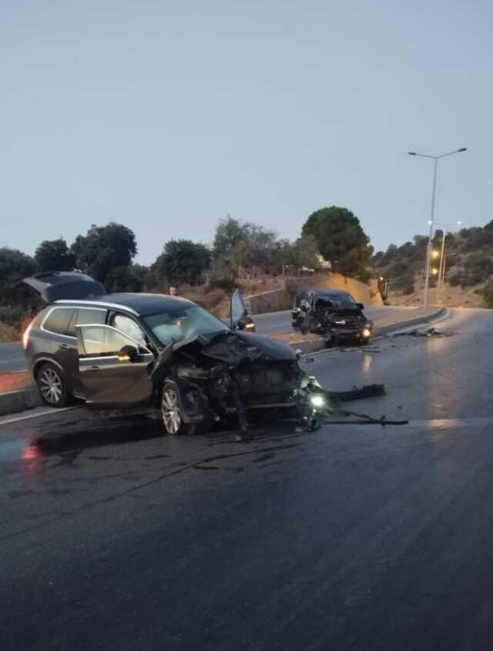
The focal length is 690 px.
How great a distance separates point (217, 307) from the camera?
41.5 m

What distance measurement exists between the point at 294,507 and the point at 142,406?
11.6 feet

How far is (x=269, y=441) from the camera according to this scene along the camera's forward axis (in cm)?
761

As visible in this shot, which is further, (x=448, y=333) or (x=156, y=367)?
(x=448, y=333)

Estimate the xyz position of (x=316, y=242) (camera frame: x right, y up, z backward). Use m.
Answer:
(7.32, 8.64, -71.31)

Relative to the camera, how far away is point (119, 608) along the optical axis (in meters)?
3.80

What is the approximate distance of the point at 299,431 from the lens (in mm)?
8023

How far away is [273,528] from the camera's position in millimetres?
4949

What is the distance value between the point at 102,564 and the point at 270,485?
1968mm

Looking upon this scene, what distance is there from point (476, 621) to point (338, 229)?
226 ft

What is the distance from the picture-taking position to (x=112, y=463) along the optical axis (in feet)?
22.7

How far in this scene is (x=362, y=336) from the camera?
19.7 meters

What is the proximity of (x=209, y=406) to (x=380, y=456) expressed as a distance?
208 centimetres

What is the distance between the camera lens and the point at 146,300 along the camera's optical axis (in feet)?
31.2

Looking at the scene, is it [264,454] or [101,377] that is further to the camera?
[101,377]

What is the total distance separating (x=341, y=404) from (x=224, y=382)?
2.49 m

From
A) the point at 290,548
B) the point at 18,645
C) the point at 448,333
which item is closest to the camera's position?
the point at 18,645

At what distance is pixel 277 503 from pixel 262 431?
2559 millimetres

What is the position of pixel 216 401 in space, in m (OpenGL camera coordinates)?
(-0.34, -0.87, -7.93)

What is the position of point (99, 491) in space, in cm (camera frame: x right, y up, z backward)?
(-128, -145, -600)

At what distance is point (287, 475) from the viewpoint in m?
6.30

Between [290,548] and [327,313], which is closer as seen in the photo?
[290,548]

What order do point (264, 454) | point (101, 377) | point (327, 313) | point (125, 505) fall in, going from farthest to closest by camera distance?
point (327, 313) → point (101, 377) → point (264, 454) → point (125, 505)
